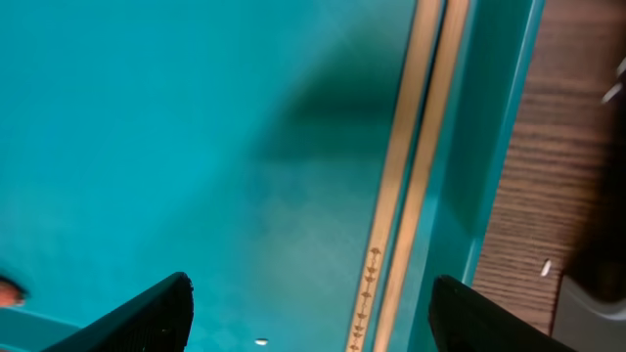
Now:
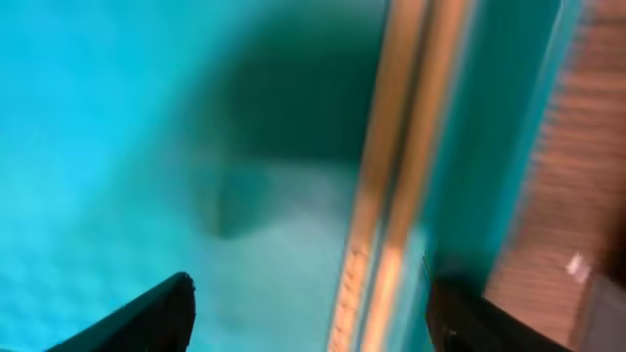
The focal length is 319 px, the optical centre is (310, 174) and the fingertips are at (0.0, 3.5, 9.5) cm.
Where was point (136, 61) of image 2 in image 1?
[220, 100]
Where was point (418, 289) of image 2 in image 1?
[423, 282]
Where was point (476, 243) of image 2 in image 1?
[464, 243]
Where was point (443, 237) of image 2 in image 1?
[442, 237]
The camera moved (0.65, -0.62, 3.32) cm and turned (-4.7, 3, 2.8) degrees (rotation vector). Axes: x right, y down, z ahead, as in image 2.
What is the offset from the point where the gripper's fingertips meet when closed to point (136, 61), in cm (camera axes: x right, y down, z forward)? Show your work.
In image 1: (220, 100)
Lens distortion: small
Without the rotation = (220, 100) rotated by (4.7, -3, -2.8) degrees = (195, 75)
Shift in x = 195 - 136 = 59 px
Pixels from centre = 195 - 310 = -115 px
Depth = (focal length * move right - pixels from centre * move ahead) / shift = (319 * 0.65 - (-115) * 3.32) / 59 = (207.35 - (-381.8)) / 59 = 589.15 / 59 = 10.0 cm
Right of the camera = (x - centre x) * depth / focal length = (136 - 310) * 10.0 / 319 = -5.5 cm
Down from the camera = (y - centre y) * depth / focal length = (61 - 174) * 10.0 / 319 = -3.5 cm
From the fingertips = (right, down, depth) - fingertips = (-5.5, -3.5, 10.0) - (0.0, 3.5, 9.5) = (-5.5, -7.0, 0.5) cm
If I closed now, would that point be between the fingertips? no
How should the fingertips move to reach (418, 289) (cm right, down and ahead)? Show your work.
In image 1: (423, 282)
Lens distortion: small
Without the rotation = (423, 282) rotated by (4.7, -3, -2.8) degrees = (406, 247)
Shift in y = 247 - 289 = -42 px
Pixels from centre = 247 - 174 = 73 px
Depth = (focal length * move down - pixels from centre * move ahead) / shift = (319 * (-0.62) - 73 * 3.32) / (-42) = (-197.78 - 242.36) / (-42) = -440.14 / (-42) = 10.5 cm
Right of the camera = (x - centre x) * depth / focal length = (418 - 310) * 10.5 / 319 = 3.6 cm
Down from the camera = (y - centre y) * depth / focal length = (289 - 174) * 10.5 / 319 = 3.8 cm
From the fingertips = (right, down, depth) - fingertips = (3.6, 3.8, 10.5) - (0.0, 3.5, 9.5) = (3.6, 0.3, 1.0) cm
If I closed now, would that point be between the fingertips? maybe
